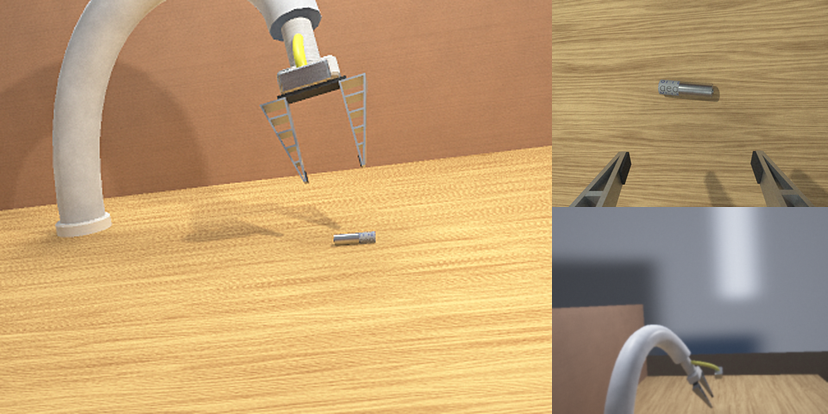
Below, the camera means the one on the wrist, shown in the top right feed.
point (638, 168) observed depth ... 20.8 cm
camera depth of the battery seen at (685, 89) ... 18.4 cm
Euclidean distance the battery seen at (685, 89) to point (572, 158) ... 14.8 cm
